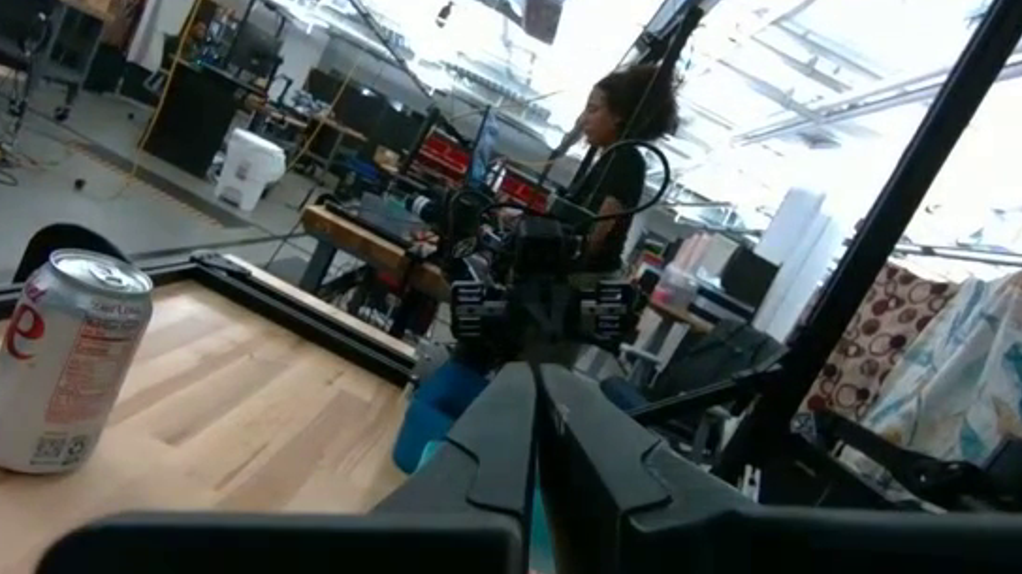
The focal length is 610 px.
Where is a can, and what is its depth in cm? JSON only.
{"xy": [79, 318], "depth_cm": 33.1}
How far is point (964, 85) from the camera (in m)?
0.69
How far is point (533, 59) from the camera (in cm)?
518.4
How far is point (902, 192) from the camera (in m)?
0.71
